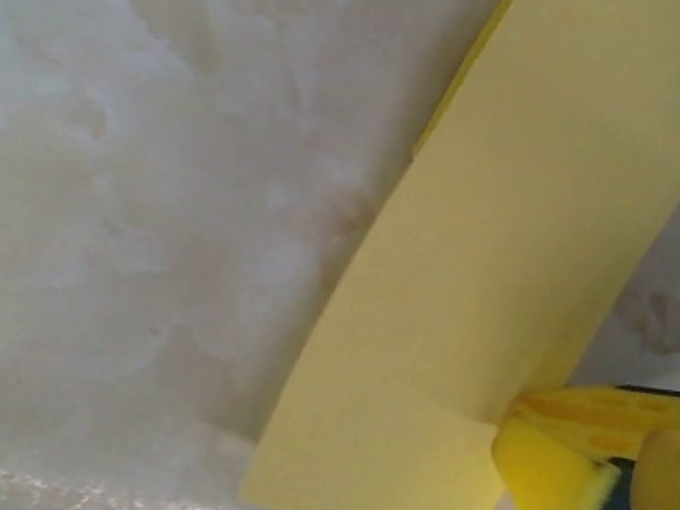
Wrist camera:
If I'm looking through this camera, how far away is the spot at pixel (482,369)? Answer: 8.4 inches
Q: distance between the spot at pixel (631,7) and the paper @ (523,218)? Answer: 2.6 inches
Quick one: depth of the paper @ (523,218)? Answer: 8.1 inches
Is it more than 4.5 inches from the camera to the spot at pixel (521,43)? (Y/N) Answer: Y
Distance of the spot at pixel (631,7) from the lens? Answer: 7.9 inches
